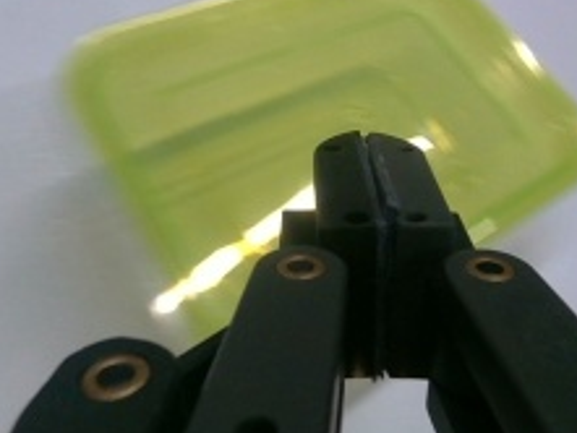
Camera distance of the container at column 293, row 66? (in cm)
Answer: approx. 23.9cm
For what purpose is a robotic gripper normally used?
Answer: Grasping and moving objects.
how far is it the point at column 560, row 40 to the point at column 390, row 236
(in cm)
Answer: approx. 24.6cm
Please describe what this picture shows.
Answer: A black robotic gripper with closed jaws is positioned in front of a translucent yellow-green, rounded rectangular plastic object lying on a pale surface.
10cm — is the point at column 63, row 249 closer than that to the camera? True or false?
Answer: false
What's the straight distance from the container at column 293, row 66 over to the point at column 6, row 371? (in cm)
Answer: approx. 15.4cm
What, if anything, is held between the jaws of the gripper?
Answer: Nothing is visibly held between the jaws, which are closed together.
